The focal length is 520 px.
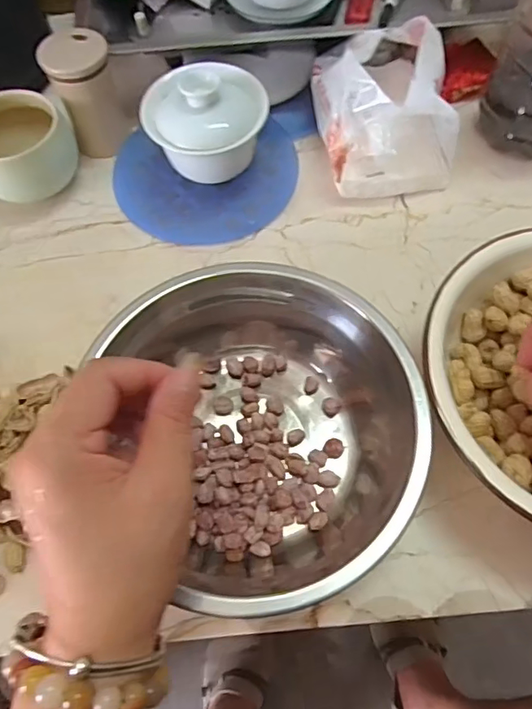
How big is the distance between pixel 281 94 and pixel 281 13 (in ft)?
0.225

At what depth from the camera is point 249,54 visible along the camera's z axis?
48.1cm

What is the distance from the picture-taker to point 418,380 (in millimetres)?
290

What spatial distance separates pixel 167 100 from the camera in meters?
0.377

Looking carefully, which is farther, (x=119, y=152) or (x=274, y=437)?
(x=119, y=152)

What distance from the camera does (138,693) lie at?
0.612ft

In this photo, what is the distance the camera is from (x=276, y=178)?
434 millimetres

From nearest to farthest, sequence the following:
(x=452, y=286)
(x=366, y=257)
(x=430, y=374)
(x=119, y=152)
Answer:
(x=430, y=374) < (x=452, y=286) < (x=366, y=257) < (x=119, y=152)

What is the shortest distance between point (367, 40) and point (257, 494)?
354mm

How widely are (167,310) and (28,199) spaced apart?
19.2cm

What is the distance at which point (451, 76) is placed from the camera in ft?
1.536

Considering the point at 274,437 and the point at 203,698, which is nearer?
the point at 274,437

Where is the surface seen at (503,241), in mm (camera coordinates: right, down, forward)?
(150, -71, 329)

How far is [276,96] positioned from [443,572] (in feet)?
1.319

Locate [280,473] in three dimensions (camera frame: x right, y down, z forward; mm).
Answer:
(9, 75, 326)

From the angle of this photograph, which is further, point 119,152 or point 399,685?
point 399,685

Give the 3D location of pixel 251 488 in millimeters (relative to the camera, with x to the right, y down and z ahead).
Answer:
(-9, 81, 316)

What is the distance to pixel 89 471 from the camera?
19.5cm

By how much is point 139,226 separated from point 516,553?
0.351 meters

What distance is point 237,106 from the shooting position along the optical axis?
38.6 cm

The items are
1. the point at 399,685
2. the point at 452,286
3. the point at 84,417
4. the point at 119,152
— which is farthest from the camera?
the point at 399,685

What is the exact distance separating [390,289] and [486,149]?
6.56 inches

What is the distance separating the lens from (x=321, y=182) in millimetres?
437
